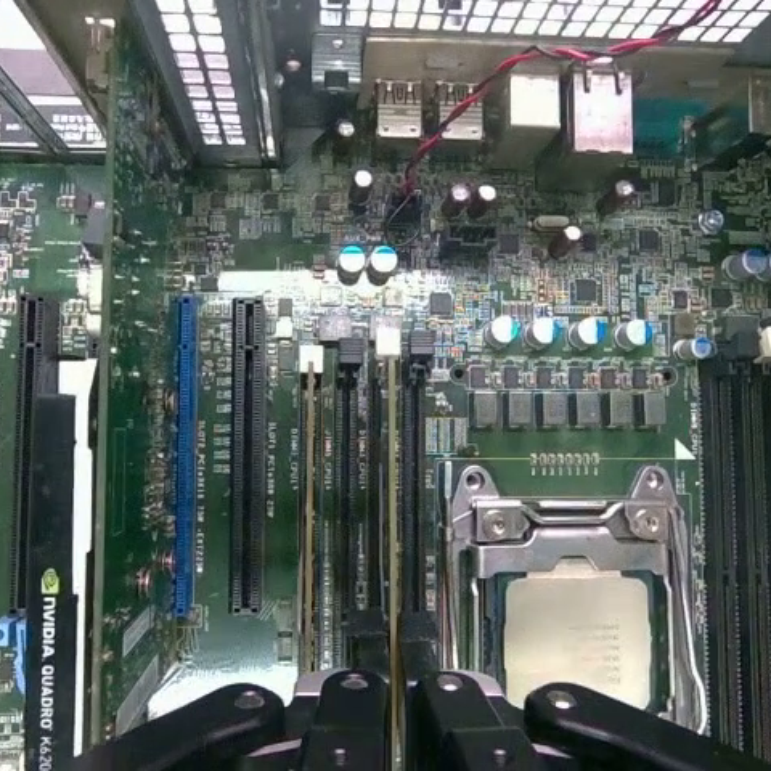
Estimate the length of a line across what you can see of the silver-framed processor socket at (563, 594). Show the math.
True size ≈ 7.4 cm
Edges: (444, 592), (691, 598)
Size in pixels = √((691 - 444)² + (598 - 592)²) = 247 px
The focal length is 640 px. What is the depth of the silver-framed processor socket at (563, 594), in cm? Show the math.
Depth = focal length × true size / size in pixels = 640 × 7.4 / 247 = 19.2 cm
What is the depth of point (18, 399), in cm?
18.2
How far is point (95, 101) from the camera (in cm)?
15.5
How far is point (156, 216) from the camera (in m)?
0.15
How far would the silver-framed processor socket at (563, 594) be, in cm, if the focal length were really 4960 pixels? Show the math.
Depth = focal length × true size / size in pixels = 4960 × 7.4 / 247 = 148.6 cm
